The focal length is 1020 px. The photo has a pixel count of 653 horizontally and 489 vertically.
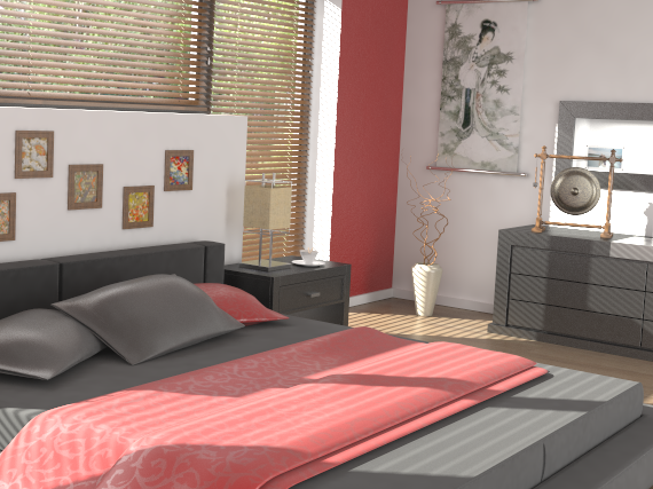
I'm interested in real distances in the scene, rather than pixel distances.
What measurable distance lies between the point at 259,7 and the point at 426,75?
146 cm

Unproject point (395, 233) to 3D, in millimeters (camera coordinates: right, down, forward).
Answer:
(470, -80, 7004)

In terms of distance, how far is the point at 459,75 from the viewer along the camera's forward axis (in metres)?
6.62

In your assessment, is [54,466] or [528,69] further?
[528,69]

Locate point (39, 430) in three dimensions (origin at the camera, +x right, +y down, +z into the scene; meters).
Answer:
(-0.81, 0.52, 2.83)

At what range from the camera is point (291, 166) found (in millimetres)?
6205

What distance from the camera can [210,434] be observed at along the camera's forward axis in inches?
107

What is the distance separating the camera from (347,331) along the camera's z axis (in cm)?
413

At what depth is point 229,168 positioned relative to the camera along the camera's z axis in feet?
17.4

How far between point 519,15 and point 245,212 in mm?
2343

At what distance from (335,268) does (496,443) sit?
8.33 ft

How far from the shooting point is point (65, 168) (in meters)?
4.36

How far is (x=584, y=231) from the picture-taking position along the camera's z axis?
6081 millimetres

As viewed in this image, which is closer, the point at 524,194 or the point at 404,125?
the point at 524,194

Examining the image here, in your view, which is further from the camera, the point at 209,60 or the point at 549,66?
the point at 549,66

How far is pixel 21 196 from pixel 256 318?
1.12 m

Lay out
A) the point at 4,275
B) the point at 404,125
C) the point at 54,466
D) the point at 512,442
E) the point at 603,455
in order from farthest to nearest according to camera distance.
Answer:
1. the point at 404,125
2. the point at 4,275
3. the point at 603,455
4. the point at 512,442
5. the point at 54,466

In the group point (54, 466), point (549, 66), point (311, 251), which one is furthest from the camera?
point (549, 66)

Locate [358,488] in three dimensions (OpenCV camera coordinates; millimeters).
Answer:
(76, 600, 2534)

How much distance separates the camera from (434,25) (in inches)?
264

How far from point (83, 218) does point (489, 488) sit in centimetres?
243

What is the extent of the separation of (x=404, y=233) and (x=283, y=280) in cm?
207

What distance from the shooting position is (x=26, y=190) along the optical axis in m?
4.20
